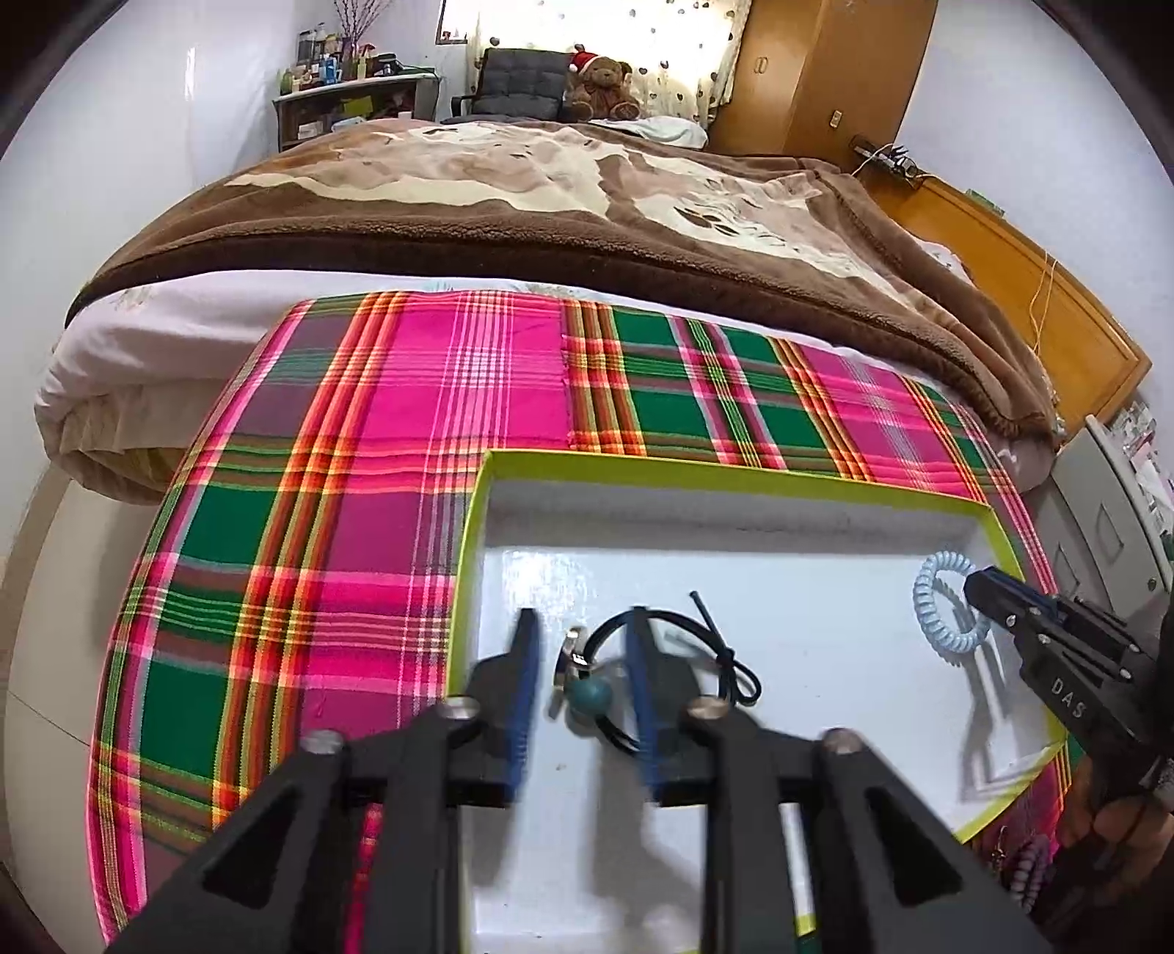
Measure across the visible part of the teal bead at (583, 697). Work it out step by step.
Real size ~ 1.3 cm
Edge pixels: (566, 697), (612, 697)
Size in the image = 612 - 566 = 46 px
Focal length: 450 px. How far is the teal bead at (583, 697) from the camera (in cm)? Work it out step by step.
Depth = focal length * real size / size in the image = 450 * 1.3 / 46 = 12.7 cm
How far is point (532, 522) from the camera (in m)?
0.158
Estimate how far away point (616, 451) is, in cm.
19.5
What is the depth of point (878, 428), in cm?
25.4
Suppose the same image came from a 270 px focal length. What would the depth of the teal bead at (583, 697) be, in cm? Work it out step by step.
Depth = focal length * real size / size in the image = 270 * 1.3 / 46 = 7.6 cm
